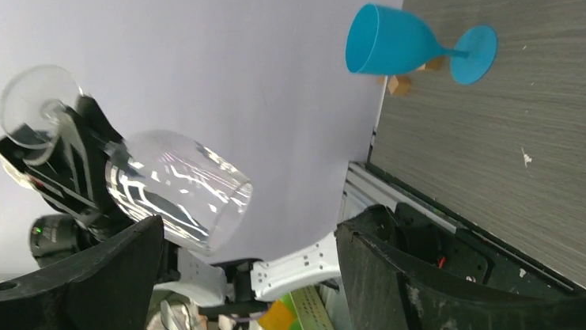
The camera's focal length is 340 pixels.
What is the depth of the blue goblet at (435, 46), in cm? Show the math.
Actual size ≈ 18.3 cm
Endpoints: (348, 36), (496, 54)
Size in the image = sqrt((496 - 348)^2 + (54 - 36)^2) = 149 px
Distance from the camera = focal length * actual size / size in the image = 340 * 18.3 / 149 = 41.8 cm
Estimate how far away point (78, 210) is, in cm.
28.9
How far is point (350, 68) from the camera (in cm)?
45.4
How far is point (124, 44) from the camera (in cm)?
62.0
